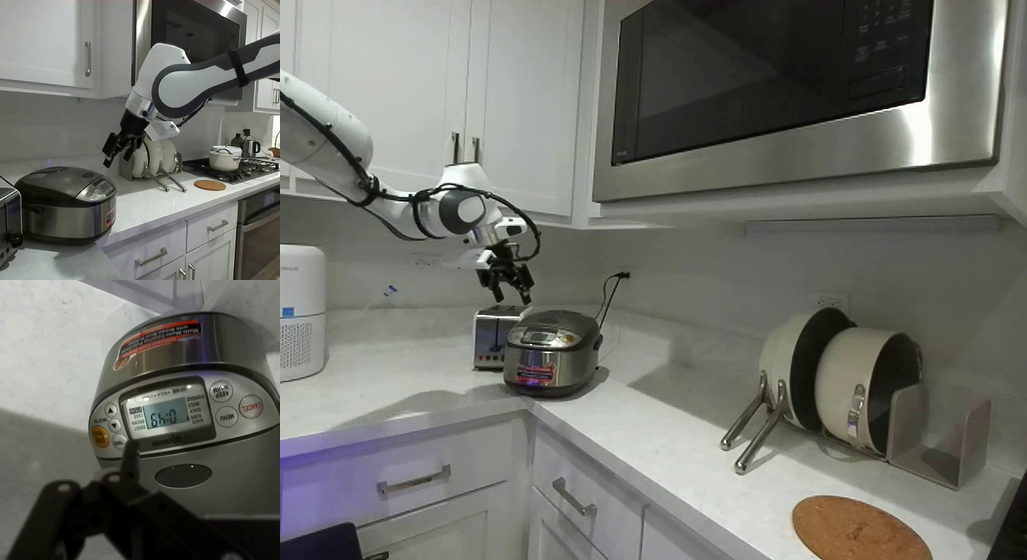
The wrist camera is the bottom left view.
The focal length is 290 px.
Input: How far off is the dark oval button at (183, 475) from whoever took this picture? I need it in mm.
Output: approx. 288 mm
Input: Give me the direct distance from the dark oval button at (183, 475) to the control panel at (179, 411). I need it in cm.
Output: approx. 6.7 cm
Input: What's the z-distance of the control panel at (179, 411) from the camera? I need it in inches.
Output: approx. 10.5 in
